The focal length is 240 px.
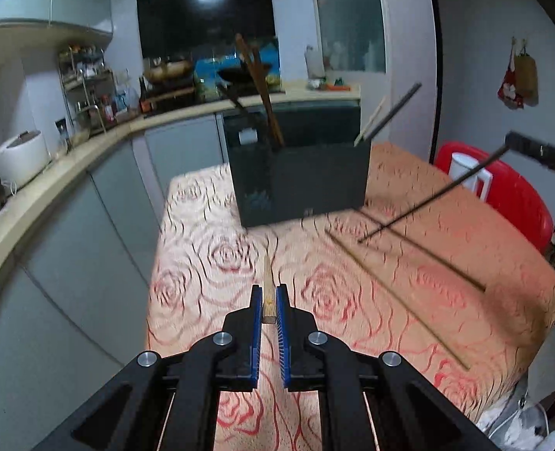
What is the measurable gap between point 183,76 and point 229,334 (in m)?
1.389

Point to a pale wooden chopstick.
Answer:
(267, 275)

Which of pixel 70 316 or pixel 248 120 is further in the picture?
pixel 70 316

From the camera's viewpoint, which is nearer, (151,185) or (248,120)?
(248,120)

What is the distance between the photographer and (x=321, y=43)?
131.6cm

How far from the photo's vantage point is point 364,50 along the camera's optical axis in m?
0.910

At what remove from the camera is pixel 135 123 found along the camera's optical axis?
0.938 m

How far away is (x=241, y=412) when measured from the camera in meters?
0.155

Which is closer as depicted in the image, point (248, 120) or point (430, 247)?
point (248, 120)

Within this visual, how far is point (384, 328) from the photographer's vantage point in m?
0.212

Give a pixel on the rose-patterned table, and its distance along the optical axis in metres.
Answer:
[204, 256], 0.319 metres

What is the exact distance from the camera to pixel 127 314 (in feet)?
2.292

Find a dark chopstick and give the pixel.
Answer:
(434, 197)

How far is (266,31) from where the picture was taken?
3.776ft

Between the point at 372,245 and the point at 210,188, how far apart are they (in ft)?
1.117

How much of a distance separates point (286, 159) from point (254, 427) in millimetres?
304

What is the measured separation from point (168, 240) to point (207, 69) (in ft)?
4.793

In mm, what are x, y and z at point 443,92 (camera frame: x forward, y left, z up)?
(1652, -1650, 1311)

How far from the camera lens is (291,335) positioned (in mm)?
78

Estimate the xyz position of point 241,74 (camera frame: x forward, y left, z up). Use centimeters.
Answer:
(107.0, 17.9, 79.6)
